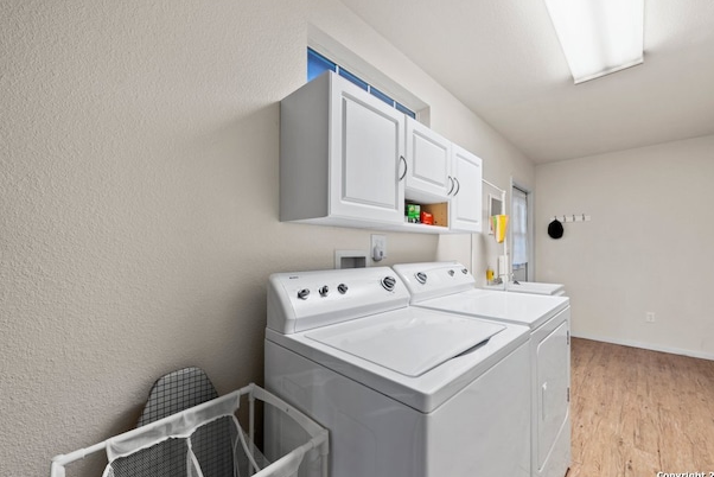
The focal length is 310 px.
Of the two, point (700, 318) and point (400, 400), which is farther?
point (700, 318)

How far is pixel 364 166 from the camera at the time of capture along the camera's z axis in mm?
1230

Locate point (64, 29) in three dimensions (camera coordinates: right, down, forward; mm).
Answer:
(-768, -549, 810)

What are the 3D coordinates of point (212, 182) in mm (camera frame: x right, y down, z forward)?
(-509, -198, 1087)

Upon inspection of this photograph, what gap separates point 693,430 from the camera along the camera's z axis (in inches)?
81.0

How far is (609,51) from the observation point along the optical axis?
194cm

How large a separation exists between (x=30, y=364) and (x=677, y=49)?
338 cm

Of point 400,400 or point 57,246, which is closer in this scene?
point 400,400

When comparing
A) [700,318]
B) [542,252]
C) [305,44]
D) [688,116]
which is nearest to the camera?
[305,44]

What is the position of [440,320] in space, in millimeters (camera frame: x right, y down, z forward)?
(323, 320, 1196)

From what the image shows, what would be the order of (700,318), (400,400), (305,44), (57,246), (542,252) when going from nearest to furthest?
(400,400)
(57,246)
(305,44)
(700,318)
(542,252)

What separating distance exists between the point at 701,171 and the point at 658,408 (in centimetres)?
282

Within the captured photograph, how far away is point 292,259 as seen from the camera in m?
1.31

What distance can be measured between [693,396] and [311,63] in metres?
3.81

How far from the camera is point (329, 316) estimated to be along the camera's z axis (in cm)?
113

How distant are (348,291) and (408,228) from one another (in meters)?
0.62

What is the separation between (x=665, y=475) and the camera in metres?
1.66

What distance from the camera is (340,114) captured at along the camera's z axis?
1.14 meters

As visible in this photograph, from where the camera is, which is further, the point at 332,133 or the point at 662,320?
the point at 662,320

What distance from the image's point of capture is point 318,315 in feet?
3.57

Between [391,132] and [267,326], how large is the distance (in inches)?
37.9

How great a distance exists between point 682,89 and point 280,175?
10.5 feet

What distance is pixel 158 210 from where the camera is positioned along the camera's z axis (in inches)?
37.7
